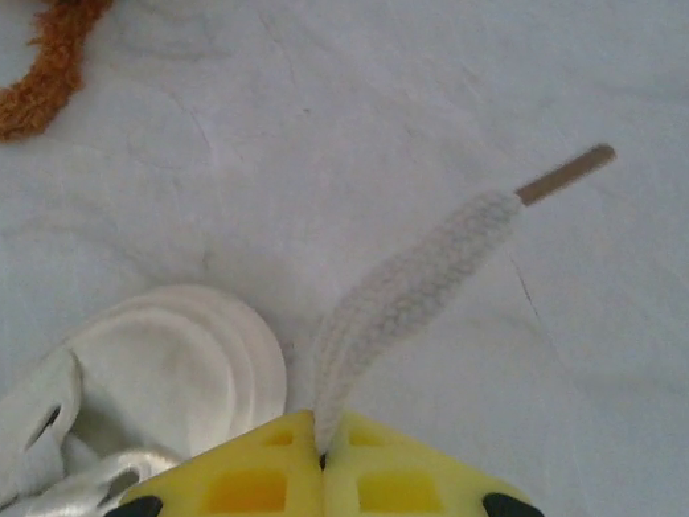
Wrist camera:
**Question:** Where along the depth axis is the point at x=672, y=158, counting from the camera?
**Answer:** about 24 centimeters

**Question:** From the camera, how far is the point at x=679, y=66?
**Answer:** about 25 centimeters

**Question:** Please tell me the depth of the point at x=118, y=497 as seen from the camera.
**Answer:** about 17 centimeters

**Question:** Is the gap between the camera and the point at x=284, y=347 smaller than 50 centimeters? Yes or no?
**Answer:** yes

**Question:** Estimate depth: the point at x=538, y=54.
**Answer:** about 25 centimeters

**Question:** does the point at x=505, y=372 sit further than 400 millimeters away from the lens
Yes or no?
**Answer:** no

